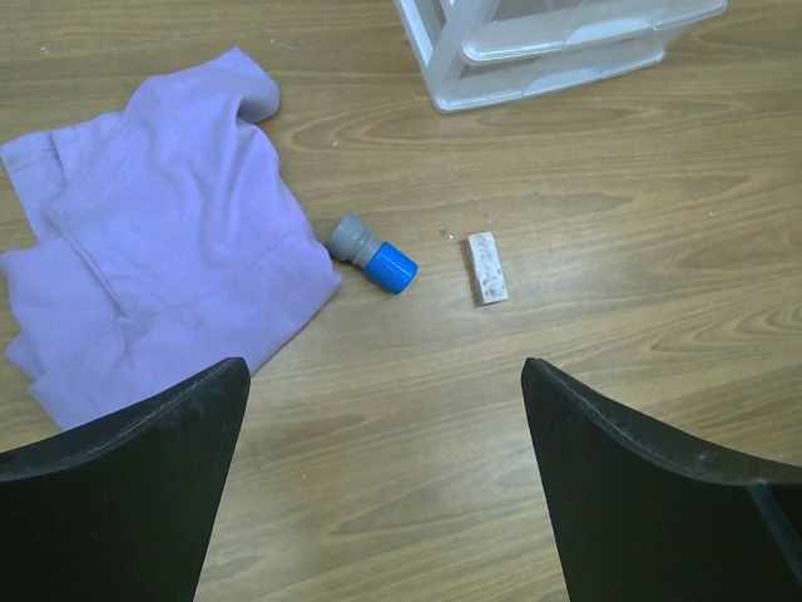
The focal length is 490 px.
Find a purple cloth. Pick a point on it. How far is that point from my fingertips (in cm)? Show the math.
Where the fingertips would meet: at (383, 369), depth ~ 14.9 cm
Purple cloth: at (152, 276), depth ~ 30.5 cm
Forward = object depth - fingertip depth = 30.5 - 14.9 = 15.6 cm
Right of the fingertips ~ -15.1 cm
Down from the fingertips ~ -3.8 cm
Total distance = sqrt(forward**2 + right**2 + down**2) = sqrt(15.6**2 + (-15.1)**2 + (-3.8)**2) = 22.0 cm
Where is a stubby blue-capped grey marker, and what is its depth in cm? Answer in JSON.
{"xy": [374, 255], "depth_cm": 34.3}
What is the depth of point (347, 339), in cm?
35.7
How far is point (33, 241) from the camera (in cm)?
32.1
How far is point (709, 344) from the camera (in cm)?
42.5
